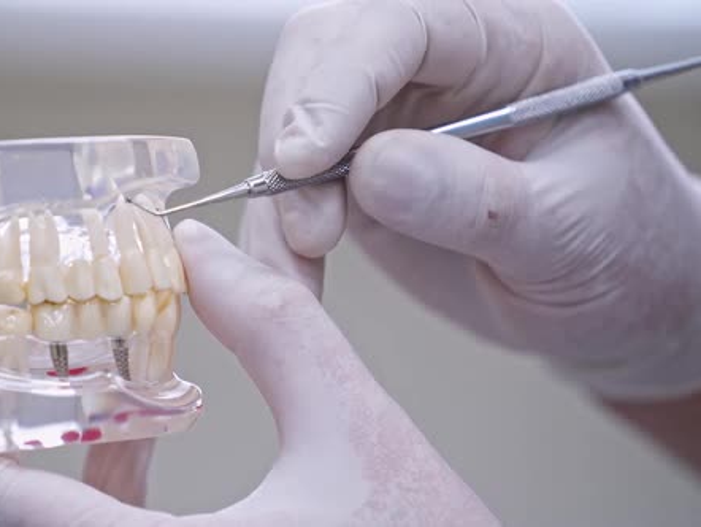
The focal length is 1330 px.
For my depth test, please say which of the upper teeth row and the textured instrument handle at (x=514, y=118) is the farther object. Answer: It's the textured instrument handle.
Need depth of the clear acrylic dental model at (x=32, y=280) from the camera. No need to be exact. Answer: It's about 26 cm away.
Checking: how far is the surface at (x=658, y=307) from my camera right now? No need to be exact. Answer: It's about 37 cm away.
How far away does the surface at (x=668, y=367) sit from the point where this was shot? No need to be exact. Answer: The depth is 39 cm.
Is the surface at (x=338, y=38) nearer the camera than the surface at (x=376, y=423) is? Reply YES or NO. Answer: NO
